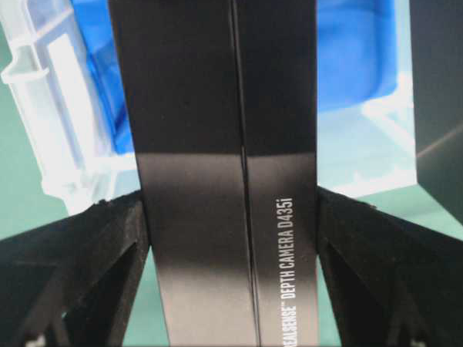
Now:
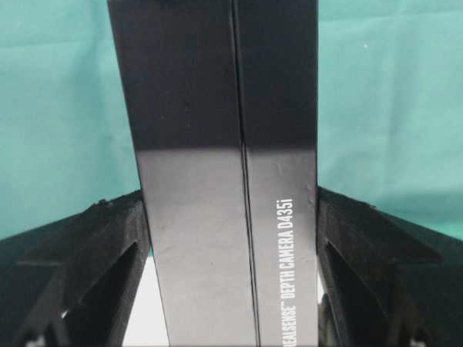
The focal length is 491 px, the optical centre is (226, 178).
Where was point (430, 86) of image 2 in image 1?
hidden
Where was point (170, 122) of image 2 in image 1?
moved
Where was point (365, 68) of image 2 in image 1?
hidden
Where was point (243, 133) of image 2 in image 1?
moved
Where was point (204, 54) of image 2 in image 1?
moved
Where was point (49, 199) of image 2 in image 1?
out of view
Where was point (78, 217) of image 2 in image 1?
on the gripper
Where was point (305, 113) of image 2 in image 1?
moved
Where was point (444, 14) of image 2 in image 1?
hidden
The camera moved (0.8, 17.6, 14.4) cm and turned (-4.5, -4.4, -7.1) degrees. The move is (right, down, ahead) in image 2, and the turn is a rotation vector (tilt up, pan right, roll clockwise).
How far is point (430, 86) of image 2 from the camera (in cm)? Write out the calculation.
In image 1: hidden, so can't triangulate
Depth ≈ 44.7 cm
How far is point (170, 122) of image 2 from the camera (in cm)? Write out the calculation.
In image 1: it moved, so can't triangulate
Depth ≈ 14.3 cm
